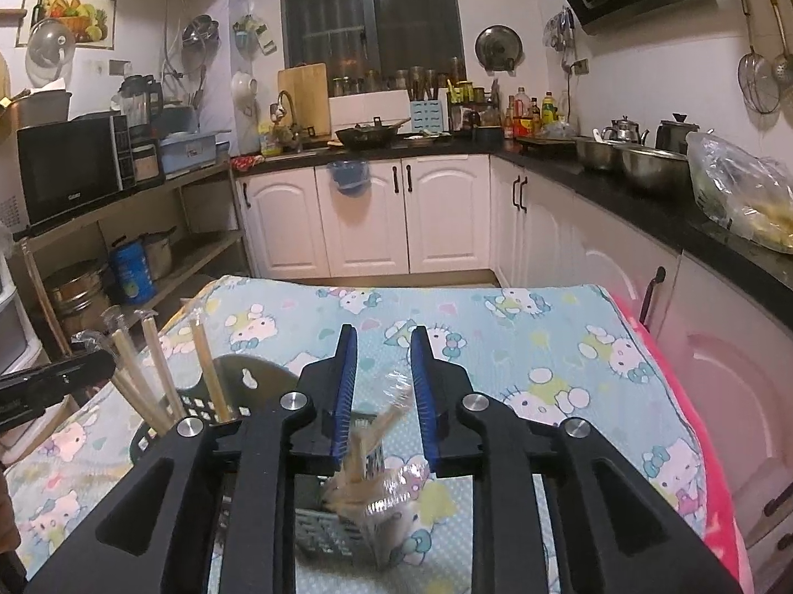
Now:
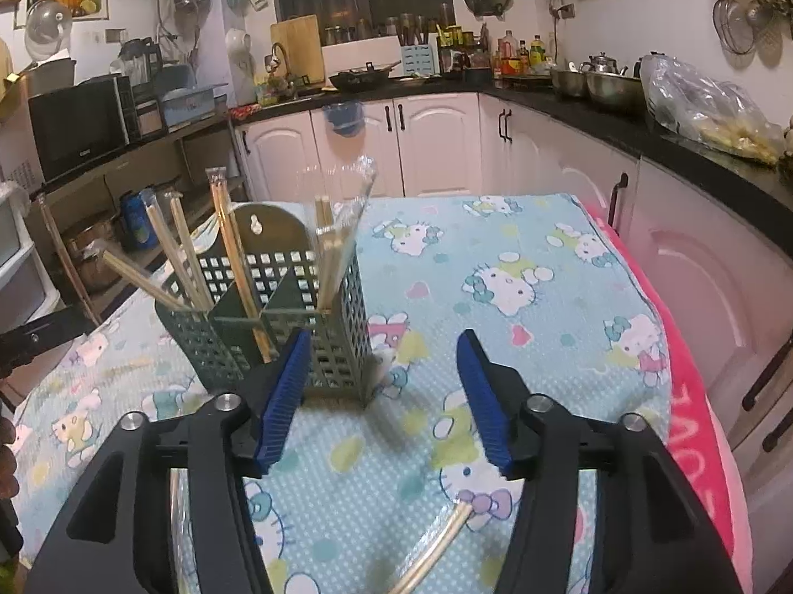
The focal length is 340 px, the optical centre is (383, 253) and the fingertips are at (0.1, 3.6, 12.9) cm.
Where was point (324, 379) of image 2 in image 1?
[335, 546]
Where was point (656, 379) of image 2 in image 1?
[692, 520]
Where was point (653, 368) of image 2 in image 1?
[691, 509]
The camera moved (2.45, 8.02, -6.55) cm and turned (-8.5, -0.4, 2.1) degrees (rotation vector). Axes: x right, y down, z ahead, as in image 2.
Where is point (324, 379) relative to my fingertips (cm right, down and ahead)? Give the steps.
In image 1: (335, 546)
Lens distortion: too large to triangulate
Depth ≈ 26.2 cm
Right of the camera ≈ -4.8 cm
Down from the camera ≈ 10.3 cm
From the fingertips = (right, down, depth) − fingertips = (-4.8, 10.3, 26.2) − (0.1, 3.6, 12.9) = (-4.9, 6.7, 13.3) cm
Between the fingers? no
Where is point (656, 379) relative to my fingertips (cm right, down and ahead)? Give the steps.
In image 1: (692, 520)
Lens distortion: too large to triangulate
Depth ≈ 20.6 cm
Right of the camera ≈ 23.6 cm
Down from the camera ≈ 10.9 cm
From the fingertips = (right, down, depth) − fingertips = (23.6, 10.9, 20.6) − (0.1, 3.6, 12.9) = (23.5, 7.3, 7.7) cm
Between the fingers? no
